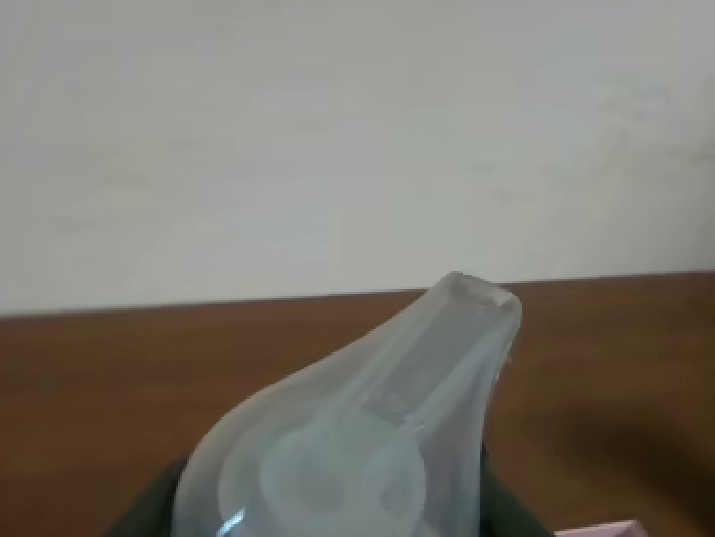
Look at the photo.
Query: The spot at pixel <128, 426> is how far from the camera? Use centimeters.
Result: 44.8 centimeters.
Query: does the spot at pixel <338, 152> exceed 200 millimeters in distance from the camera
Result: Yes.
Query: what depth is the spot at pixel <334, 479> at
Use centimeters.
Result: 8.2 centimeters.
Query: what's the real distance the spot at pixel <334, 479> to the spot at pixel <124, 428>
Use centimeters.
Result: 40.3 centimeters.
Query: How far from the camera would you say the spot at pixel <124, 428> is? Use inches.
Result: 17.6 inches.
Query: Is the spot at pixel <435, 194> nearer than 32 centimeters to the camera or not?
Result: No.
